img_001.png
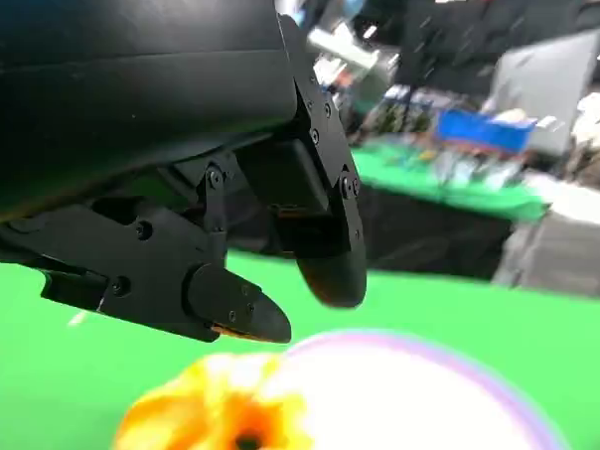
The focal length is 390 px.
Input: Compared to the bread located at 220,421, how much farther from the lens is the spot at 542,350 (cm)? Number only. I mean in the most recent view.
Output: 21
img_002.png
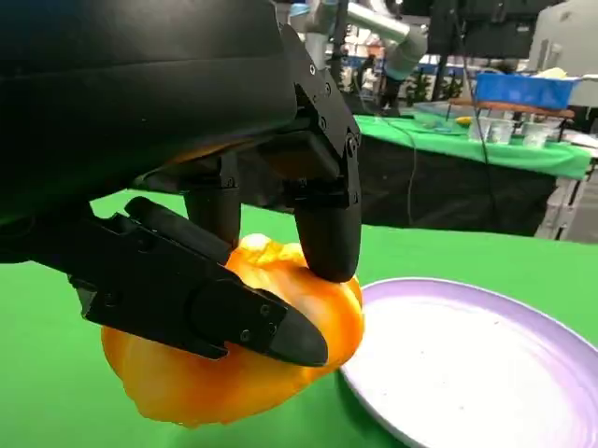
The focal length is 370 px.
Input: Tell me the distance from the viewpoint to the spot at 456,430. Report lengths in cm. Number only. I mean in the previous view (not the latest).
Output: 27
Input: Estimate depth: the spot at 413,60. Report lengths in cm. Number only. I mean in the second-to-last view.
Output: 233
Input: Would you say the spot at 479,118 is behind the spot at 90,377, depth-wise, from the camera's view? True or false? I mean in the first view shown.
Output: true
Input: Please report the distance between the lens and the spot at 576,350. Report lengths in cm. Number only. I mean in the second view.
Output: 27
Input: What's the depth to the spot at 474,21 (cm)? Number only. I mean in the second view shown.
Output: 209
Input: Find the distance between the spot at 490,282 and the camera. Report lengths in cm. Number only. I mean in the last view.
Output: 40
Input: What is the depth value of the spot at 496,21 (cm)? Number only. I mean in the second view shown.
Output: 201
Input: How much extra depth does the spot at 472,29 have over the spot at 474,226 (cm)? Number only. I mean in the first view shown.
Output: 113
